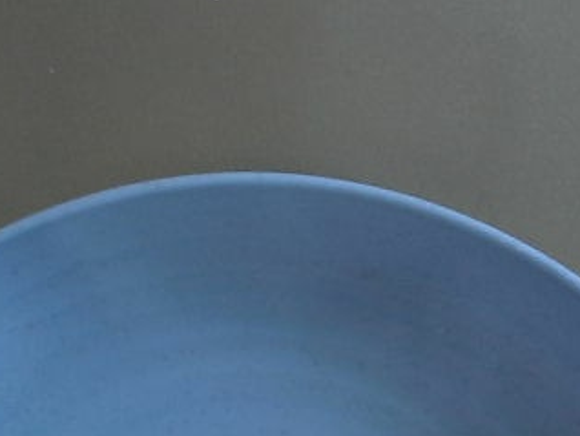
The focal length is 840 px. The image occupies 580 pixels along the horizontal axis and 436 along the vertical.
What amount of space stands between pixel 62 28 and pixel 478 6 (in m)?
0.11

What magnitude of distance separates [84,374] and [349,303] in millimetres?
62

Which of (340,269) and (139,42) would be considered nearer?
(340,269)

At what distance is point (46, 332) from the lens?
18.2 centimetres

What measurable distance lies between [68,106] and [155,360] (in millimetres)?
70

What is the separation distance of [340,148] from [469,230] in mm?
47

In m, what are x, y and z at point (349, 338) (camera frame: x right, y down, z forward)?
(0.013, 0.027, 0.192)

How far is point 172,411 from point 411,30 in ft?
0.37

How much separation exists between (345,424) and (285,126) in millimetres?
75

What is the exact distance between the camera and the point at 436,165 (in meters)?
0.21

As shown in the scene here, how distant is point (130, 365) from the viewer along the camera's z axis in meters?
0.19

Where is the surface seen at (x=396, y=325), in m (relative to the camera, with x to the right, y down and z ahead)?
(0.024, 0.024, 0.189)

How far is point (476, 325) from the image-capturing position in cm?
18.6

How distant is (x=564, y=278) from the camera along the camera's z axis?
0.18m

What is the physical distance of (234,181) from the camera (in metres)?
0.18

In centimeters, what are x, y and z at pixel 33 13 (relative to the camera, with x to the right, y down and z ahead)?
(-6.7, -5.3, 22.1)

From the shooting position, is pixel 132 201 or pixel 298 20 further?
pixel 298 20

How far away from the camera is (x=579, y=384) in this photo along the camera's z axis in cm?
18.3

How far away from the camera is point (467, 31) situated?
0.731 feet

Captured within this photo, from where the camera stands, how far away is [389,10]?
224 millimetres

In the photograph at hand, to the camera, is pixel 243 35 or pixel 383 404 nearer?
pixel 383 404
